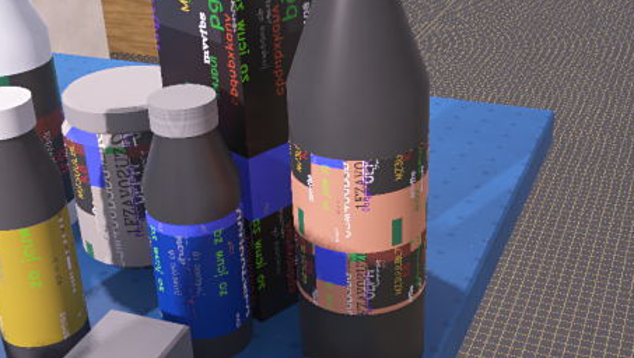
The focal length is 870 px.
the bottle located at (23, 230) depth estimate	384 millimeters
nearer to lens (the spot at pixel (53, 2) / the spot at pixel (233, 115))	the spot at pixel (233, 115)
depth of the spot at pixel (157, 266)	405 millimeters
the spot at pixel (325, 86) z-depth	341 millimeters
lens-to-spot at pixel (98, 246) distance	490 millimeters
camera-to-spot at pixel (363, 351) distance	393 millimeters
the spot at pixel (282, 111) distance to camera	410 millimeters
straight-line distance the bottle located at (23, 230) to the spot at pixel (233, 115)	106 millimeters
